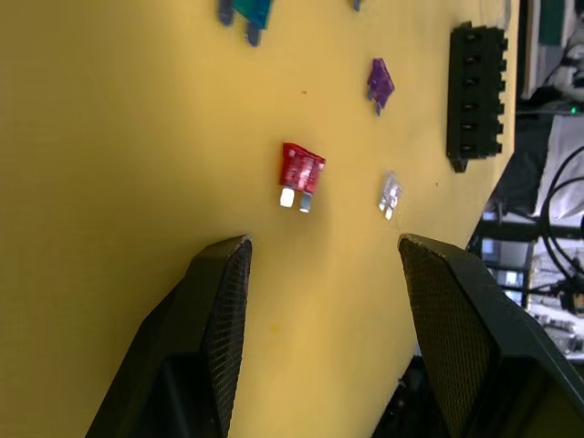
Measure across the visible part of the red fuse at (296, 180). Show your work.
Actual size ≈ 1.9 cm
Opposite edges: (289, 207), (305, 149)
Apparent size = √((305 - 289)² + (207 - 149)²) = 60 px
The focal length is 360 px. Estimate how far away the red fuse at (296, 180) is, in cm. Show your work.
Distance from the camera = focal length · actual size / apparent size = 360 · 1.9 / 60 = 11.4 cm
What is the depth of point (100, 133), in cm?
7.0
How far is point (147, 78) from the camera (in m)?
0.08
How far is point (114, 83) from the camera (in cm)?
7.1
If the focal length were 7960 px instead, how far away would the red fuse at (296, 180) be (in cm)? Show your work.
Distance from the camera = focal length · actual size / apparent size = 7960 · 1.9 / 60 = 252.1 cm
